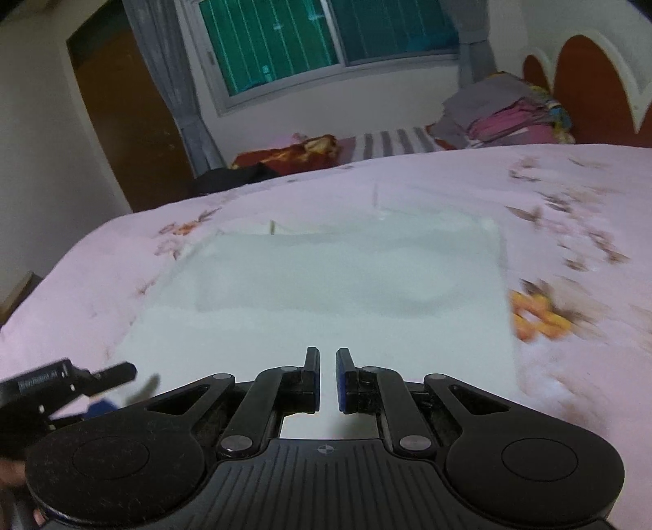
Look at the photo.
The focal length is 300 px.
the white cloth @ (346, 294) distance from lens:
27.1 centimeters
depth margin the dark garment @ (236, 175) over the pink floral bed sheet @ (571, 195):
88.6 centimeters
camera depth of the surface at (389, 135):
159.1 centimeters
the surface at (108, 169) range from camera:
203.3 centimeters
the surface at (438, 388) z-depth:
8.1 centimeters
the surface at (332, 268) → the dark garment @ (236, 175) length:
105.1 centimeters
